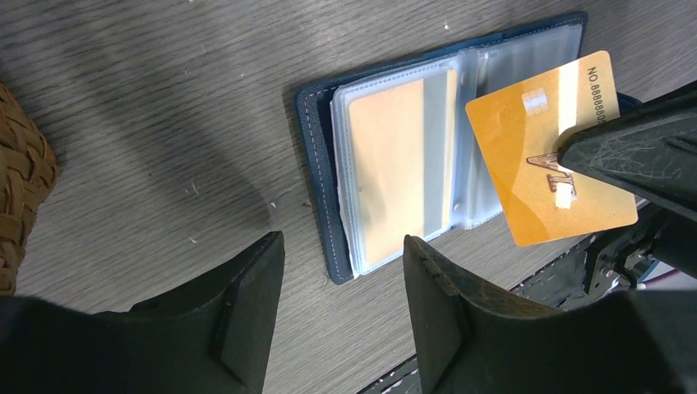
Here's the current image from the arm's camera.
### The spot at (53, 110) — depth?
10.3 centimetres

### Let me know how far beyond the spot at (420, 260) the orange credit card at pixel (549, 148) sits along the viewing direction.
4.1 centimetres

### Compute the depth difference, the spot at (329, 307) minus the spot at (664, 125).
6.3 centimetres

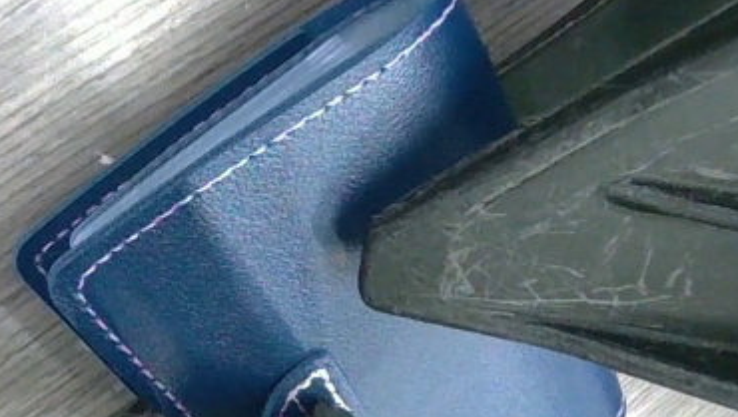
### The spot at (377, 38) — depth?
13.3 centimetres

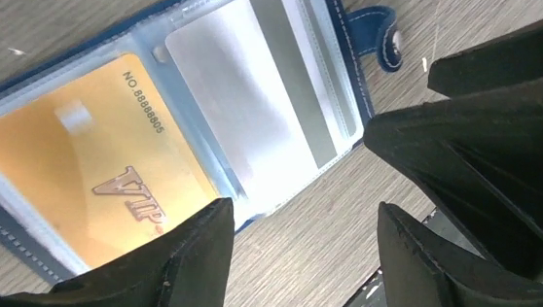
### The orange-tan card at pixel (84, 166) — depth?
15.0 centimetres

